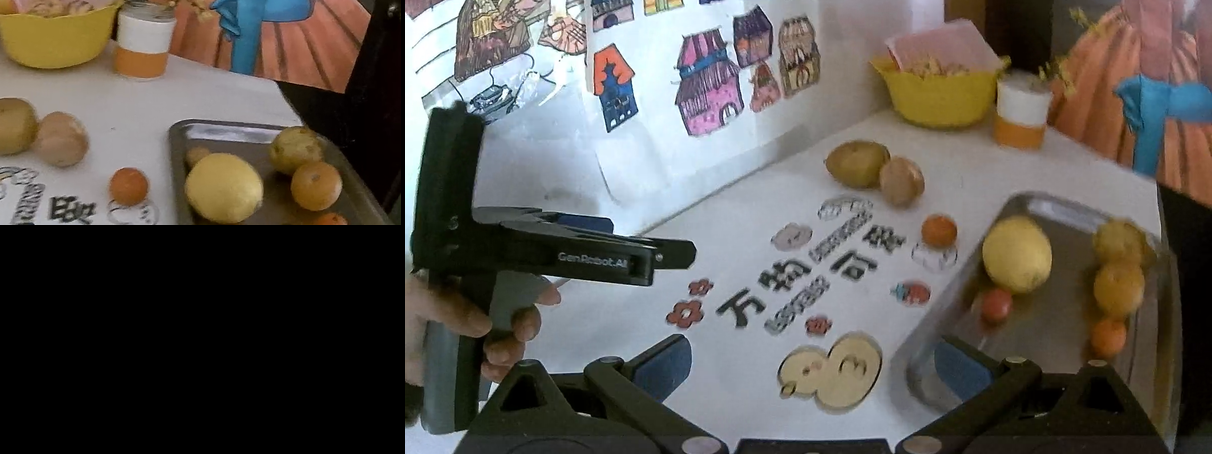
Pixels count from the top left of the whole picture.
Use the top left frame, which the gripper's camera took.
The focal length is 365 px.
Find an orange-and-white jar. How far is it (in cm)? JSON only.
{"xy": [142, 41], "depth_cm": 50.4}
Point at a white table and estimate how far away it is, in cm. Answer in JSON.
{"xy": [56, 88], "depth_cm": 47.2}
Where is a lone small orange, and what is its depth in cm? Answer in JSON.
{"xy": [128, 186], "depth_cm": 29.2}
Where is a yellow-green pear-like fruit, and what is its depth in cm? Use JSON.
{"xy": [293, 149], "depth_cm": 34.0}
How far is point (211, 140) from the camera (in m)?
0.415
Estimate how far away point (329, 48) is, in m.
0.880
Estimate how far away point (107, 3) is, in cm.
52.4
